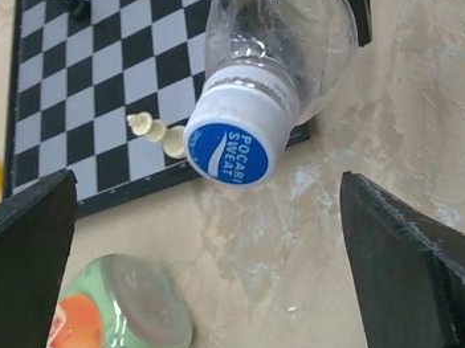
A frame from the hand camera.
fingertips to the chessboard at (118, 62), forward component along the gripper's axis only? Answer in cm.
Around 26.7 centimetres forward.
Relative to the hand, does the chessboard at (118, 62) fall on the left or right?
Left, that's it.
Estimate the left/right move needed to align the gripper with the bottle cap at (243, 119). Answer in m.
0.010 metres to the right, approximately.
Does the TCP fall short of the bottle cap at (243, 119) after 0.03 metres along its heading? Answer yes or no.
no
